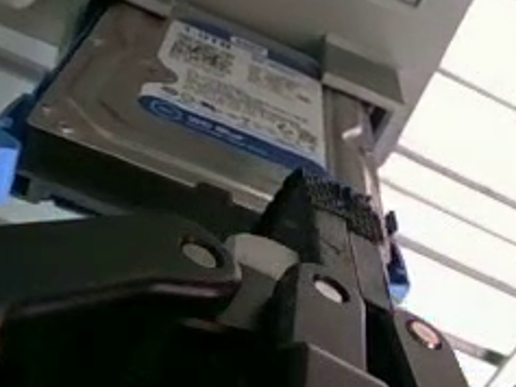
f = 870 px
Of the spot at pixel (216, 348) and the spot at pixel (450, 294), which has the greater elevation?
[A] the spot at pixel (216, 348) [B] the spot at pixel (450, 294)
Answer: A
